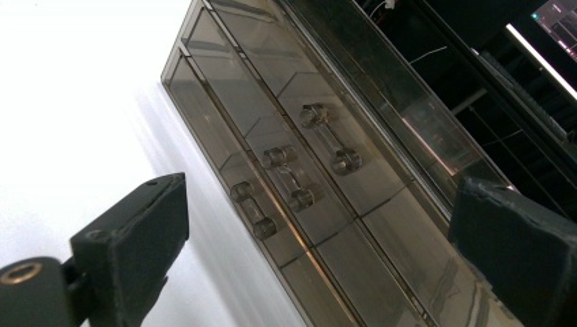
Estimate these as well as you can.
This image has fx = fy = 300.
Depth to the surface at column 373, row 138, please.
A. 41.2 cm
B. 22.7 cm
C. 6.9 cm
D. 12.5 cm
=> D.
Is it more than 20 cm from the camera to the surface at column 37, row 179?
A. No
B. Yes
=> A.
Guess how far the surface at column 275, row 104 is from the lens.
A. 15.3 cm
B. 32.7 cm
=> A.
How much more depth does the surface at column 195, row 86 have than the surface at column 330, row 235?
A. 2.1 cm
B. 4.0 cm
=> B.
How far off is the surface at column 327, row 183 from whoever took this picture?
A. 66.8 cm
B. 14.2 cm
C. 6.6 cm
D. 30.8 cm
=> B.
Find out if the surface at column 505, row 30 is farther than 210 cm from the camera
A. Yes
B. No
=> B.
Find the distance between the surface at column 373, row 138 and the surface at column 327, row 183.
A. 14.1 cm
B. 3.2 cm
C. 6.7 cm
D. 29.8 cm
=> B.
